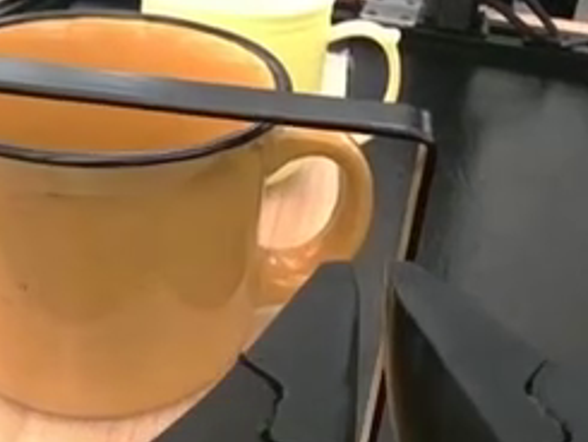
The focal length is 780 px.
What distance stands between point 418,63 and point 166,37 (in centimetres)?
43.8

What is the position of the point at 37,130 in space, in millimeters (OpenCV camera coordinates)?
(-76, -27, 229)

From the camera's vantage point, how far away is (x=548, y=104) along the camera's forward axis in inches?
24.17

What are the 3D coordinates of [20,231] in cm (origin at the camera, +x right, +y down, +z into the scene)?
(-7.2, 0.3, 20.5)

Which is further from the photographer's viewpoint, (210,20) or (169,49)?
(210,20)

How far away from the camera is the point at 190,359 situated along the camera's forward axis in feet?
0.821

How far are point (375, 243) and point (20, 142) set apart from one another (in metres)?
0.235

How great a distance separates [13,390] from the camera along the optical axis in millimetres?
250

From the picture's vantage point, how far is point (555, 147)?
0.551m

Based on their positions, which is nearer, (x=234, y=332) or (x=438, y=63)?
(x=234, y=332)

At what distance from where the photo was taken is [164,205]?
0.204m

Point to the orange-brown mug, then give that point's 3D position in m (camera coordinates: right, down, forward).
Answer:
[102, 229], at (-0.050, 0.002, 0.203)

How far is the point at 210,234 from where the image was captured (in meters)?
0.220

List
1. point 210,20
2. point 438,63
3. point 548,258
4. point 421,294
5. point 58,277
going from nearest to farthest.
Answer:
point 421,294, point 58,277, point 210,20, point 548,258, point 438,63

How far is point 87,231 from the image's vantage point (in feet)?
0.667

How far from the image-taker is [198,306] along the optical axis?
0.236m

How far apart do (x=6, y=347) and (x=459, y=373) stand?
19.5cm

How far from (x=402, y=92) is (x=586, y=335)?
284 mm
